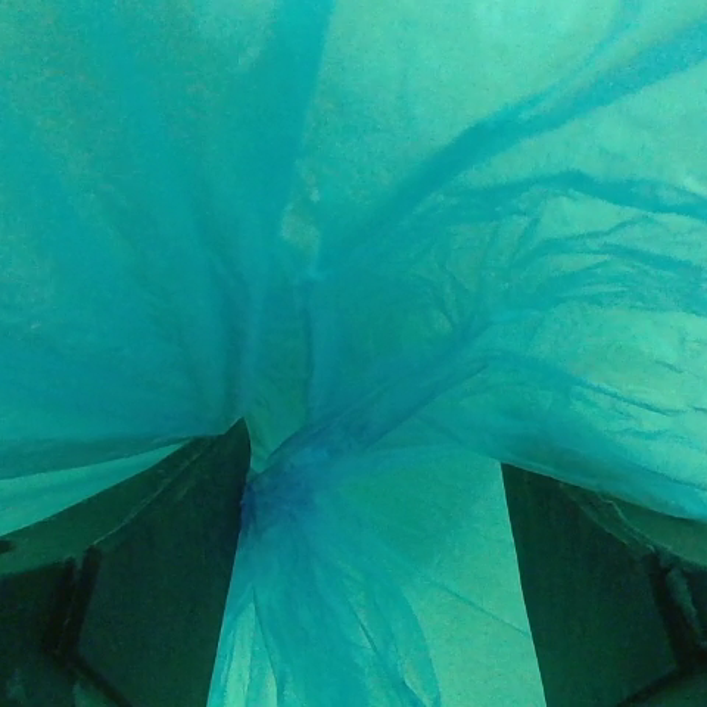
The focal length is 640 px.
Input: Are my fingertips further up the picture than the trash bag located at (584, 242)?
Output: no
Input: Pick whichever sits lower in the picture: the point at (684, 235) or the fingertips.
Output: the fingertips
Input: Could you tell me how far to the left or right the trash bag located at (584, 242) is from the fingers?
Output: 4.5 cm to the right
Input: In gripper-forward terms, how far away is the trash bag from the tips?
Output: ~2.4 cm
